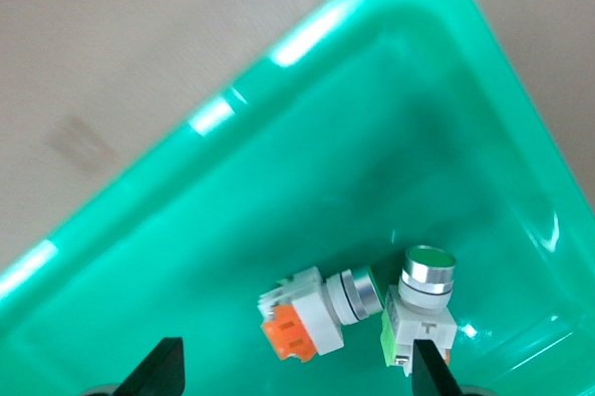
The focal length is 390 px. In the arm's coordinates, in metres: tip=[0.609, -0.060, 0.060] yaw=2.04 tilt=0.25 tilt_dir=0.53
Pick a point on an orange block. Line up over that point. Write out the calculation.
Orange block: at (289, 333)
Where the gripper would land: (302, 302)
Offset right in the picture ≈ -0.007 m
Offset up in the picture ≈ -0.020 m
Picture right, in the arm's axes = (cos(yaw), sin(yaw)) = (cos(2.04), sin(2.04)) = (-0.452, 0.892)
Picture up, in the arm's axes = (-sin(yaw), cos(yaw)) = (-0.892, -0.452)
Move = offset right × picture right + offset up × picture up = -0.007 × (-0.452, 0.892) + (-0.020) × (-0.892, -0.452) = (0.021, 0.003) m
Target = tip + move = (0.609, -0.060) + (0.021, 0.003) = (0.630, -0.057) m
Length of the move = √(0.021² + 0.003²) = 0.021 m
Lined up before the move (within 0.02 m)? 0.021 ≥ 0.02, so no
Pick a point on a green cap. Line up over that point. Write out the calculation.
Green cap: at (432, 257)
Where the gripper would land: (302, 302)
Offset right in the picture ≈ 0.069 m
Offset up in the picture ≈ 0.015 m
Picture right, in the arm's axes = (cos(yaw), sin(yaw)) = (cos(2.04), sin(2.04)) = (-0.452, 0.892)
Picture up, in the arm's axes = (-sin(yaw), cos(yaw)) = (-0.892, -0.452)
Move = offset right × picture right + offset up × picture up = 0.069 × (-0.452, 0.892) + 0.015 × (-0.892, -0.452) = (-0.045, 0.055) m
Target = tip + move = (0.609, -0.060) + (-0.045, 0.055) = (0.564, -0.005) m
Length of the move = √((-0.045)² + 0.055²) = 0.071 m
Lined up before the move (within 0.02 m)? 0.071 ≥ 0.02, so no
